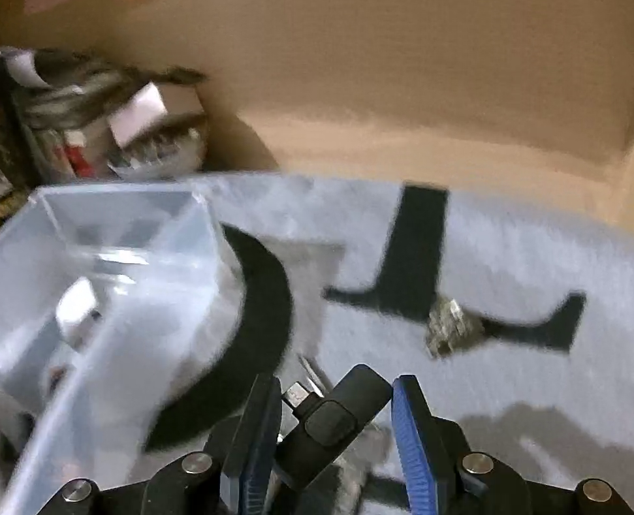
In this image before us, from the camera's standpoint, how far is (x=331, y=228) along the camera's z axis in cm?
30.9

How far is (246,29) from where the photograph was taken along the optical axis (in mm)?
341

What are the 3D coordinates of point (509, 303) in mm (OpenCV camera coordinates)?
(124, 28, 237)

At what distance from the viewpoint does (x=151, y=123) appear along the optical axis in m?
0.35

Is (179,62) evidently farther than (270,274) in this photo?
Yes

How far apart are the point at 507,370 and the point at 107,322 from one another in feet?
0.67

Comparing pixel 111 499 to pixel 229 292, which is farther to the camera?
pixel 229 292

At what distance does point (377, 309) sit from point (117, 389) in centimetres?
16.7

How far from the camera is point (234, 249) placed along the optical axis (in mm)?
300

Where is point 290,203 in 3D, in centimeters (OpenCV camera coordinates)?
(-2.2, -4.6, 33.8)

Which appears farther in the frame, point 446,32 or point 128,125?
point 128,125

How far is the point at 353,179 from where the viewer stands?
0.36m

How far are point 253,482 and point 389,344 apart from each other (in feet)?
0.53

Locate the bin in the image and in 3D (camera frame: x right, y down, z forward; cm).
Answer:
(37, 445), at (-10.4, 6.6, 10.9)

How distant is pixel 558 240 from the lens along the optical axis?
258 millimetres

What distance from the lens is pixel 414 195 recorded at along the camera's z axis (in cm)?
32.8

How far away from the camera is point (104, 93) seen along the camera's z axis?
0.34 m

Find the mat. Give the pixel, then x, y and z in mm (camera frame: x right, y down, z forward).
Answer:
[572,314], at (166, 35, 222)

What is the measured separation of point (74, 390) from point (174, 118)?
0.31 metres
